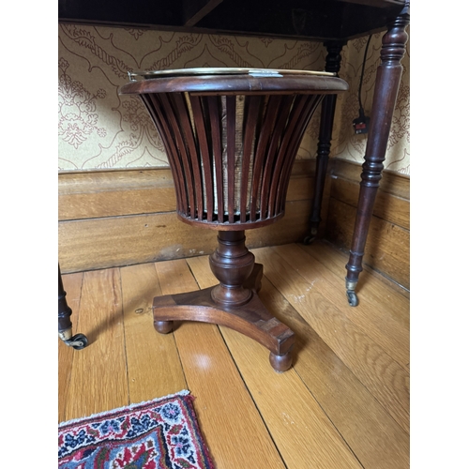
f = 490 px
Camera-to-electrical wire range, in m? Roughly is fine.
From the viewpoint of this photo, the electrical wire is 1.3 m away.

